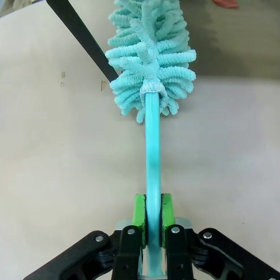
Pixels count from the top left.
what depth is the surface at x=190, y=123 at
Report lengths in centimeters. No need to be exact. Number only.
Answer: 22
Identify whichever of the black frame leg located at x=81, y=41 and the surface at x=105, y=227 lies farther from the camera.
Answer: surface at x=105, y=227
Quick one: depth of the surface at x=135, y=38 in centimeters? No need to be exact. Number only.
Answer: 14
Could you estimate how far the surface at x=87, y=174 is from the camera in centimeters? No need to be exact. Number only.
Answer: 23
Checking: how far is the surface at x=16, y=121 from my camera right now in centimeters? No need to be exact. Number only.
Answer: 26
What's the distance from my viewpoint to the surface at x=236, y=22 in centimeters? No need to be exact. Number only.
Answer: 23
